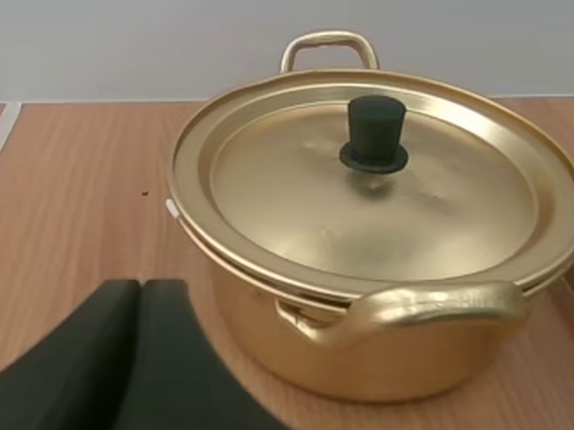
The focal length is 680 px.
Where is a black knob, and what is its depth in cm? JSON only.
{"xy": [373, 149], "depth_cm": 27.2}
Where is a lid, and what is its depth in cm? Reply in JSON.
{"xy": [342, 184], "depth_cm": 27.1}
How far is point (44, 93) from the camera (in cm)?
49.8
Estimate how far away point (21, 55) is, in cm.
48.2
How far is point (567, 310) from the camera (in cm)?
31.0
